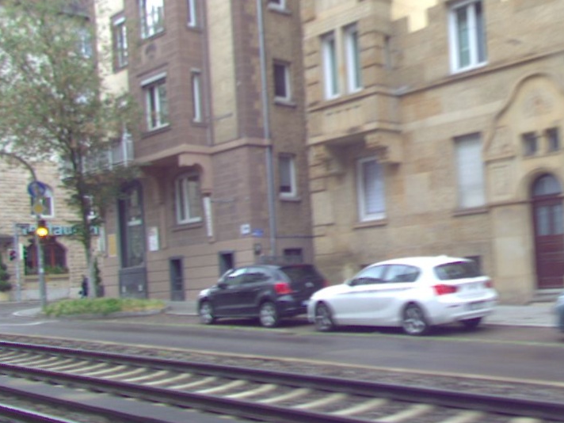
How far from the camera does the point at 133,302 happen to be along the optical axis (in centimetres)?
3274

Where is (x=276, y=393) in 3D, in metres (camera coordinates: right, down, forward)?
(-0.06, 2.22, 10.04)

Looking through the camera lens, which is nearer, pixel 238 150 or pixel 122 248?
pixel 238 150

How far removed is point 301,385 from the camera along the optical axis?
35.3 feet

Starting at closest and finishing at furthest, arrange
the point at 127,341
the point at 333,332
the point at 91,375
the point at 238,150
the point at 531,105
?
the point at 91,375 → the point at 333,332 → the point at 531,105 → the point at 127,341 → the point at 238,150

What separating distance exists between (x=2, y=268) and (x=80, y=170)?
73.0 ft

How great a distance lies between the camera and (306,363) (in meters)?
13.9

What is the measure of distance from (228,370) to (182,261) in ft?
54.7

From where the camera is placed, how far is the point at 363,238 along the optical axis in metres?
22.3

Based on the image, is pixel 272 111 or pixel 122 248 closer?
pixel 272 111

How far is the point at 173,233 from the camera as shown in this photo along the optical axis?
100ft

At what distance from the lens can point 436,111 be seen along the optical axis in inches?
796

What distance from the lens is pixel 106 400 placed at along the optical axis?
12.0 m

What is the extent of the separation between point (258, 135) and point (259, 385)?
16578 millimetres

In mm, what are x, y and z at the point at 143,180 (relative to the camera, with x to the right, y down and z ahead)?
(-4500, -996, 28026)

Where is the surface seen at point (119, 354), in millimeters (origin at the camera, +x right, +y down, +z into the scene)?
(-3483, 3055, 18156)

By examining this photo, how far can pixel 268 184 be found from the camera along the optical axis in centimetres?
2714

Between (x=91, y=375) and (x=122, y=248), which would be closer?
(x=91, y=375)

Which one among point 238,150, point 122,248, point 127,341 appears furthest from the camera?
point 122,248

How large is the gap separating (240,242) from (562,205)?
1246 centimetres

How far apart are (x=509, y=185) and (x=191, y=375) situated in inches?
360

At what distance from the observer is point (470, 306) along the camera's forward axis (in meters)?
14.2

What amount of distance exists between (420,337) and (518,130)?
6351mm
